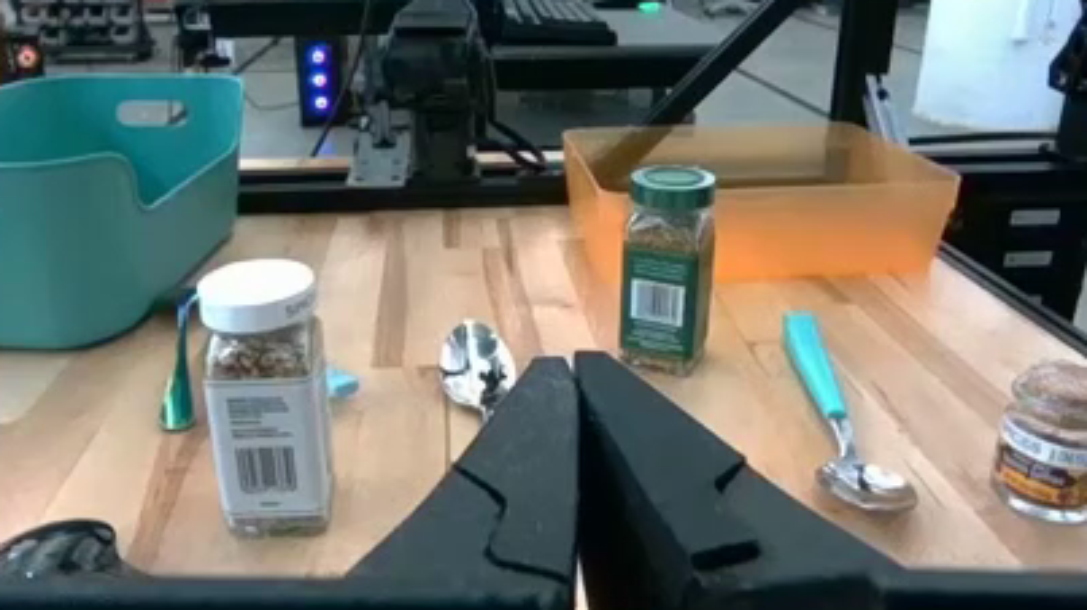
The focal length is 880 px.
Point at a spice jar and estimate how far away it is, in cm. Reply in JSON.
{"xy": [265, 381], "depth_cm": 33.5}
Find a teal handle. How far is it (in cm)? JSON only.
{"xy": [805, 341], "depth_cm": 48.3}
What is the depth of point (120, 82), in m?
0.712
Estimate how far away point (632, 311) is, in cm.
47.9
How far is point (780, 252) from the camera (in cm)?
59.6
